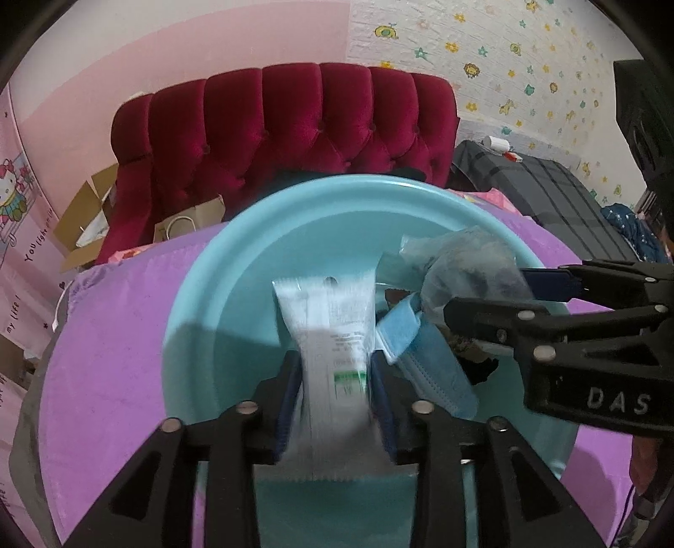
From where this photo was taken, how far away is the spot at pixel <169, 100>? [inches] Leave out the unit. 20.2
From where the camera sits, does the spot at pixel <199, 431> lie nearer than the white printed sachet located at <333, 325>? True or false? true
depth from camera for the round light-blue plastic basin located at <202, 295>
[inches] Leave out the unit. 5.4
